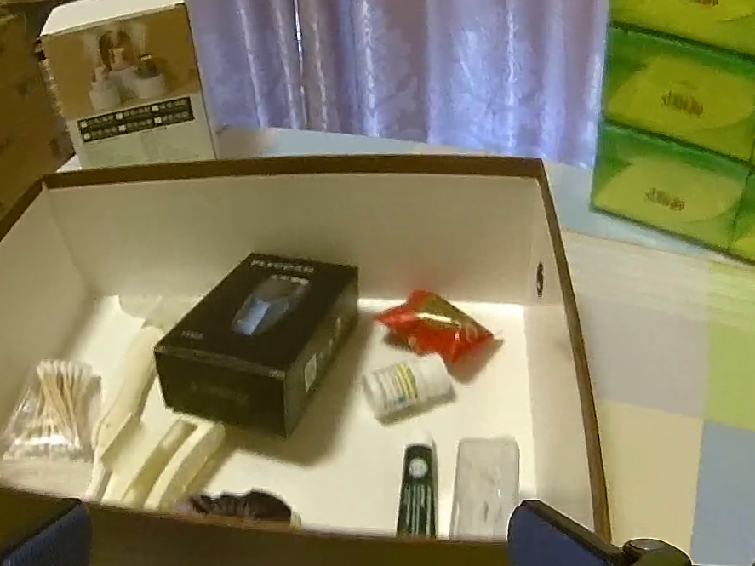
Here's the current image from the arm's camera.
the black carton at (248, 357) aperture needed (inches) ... 3.3
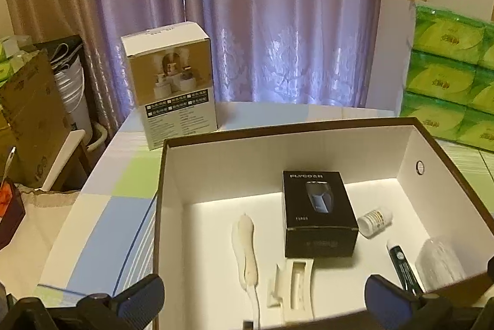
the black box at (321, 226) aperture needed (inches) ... 3.1
